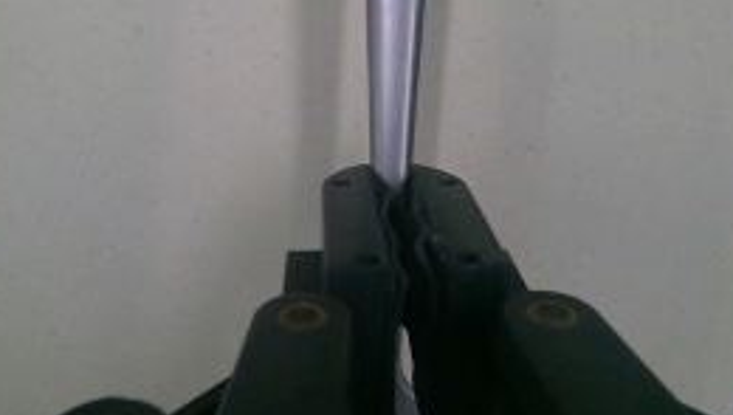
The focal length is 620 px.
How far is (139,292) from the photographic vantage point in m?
0.128

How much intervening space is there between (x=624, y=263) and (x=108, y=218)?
0.362 feet

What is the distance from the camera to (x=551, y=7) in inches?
5.07

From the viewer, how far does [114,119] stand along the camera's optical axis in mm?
123

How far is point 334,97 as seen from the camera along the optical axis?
12.7 centimetres

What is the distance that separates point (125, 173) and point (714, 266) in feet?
0.420

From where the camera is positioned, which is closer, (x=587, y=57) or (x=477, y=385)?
(x=477, y=385)

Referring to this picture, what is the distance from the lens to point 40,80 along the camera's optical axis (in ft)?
0.397

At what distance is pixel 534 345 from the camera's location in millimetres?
64

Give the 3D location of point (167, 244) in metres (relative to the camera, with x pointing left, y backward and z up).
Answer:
(0.042, -0.127, -0.008)

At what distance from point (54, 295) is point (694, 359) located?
0.139 m

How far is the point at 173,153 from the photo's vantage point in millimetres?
125

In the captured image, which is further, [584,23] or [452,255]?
[584,23]

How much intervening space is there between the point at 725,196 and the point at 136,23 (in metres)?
0.130

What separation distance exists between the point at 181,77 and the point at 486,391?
0.282 ft

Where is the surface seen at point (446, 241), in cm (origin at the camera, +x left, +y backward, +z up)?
(-1.0, -7.9, -0.4)

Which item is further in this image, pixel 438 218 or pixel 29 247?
pixel 29 247

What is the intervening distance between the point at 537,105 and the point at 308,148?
1.93 inches

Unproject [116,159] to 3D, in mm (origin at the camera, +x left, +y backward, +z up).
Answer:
(52, -124, 10)

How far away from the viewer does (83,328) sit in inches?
5.01

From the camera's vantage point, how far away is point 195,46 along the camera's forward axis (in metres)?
0.123
